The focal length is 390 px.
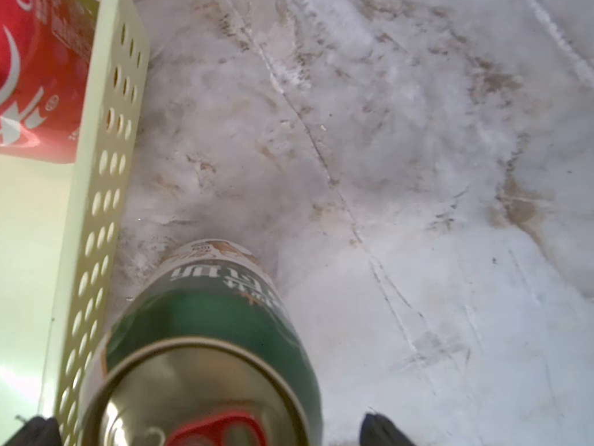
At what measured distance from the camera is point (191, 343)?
84mm

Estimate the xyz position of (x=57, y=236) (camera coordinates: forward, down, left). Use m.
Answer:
(0.178, 0.007, 0.123)

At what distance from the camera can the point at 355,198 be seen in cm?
20.6

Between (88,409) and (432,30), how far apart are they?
0.208 meters

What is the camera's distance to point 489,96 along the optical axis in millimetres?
212

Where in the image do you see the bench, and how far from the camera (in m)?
[502, 170], 0.217 m

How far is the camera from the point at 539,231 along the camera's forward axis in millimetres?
223

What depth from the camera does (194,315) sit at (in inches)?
3.54

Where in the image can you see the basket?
(108, 140)

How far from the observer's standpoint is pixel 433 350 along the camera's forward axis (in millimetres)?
220

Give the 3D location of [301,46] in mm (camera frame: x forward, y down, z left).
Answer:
(194, -81, 0)

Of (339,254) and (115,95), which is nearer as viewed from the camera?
(115,95)

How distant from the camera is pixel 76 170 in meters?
0.104

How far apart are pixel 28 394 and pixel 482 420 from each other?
239mm

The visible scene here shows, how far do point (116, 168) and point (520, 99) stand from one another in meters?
0.193

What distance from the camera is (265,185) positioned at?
19.8 cm

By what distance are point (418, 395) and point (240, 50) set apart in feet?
0.617

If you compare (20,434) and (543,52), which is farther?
(543,52)

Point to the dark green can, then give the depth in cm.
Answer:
[198, 379], 8.6 cm

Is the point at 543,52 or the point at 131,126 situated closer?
the point at 131,126
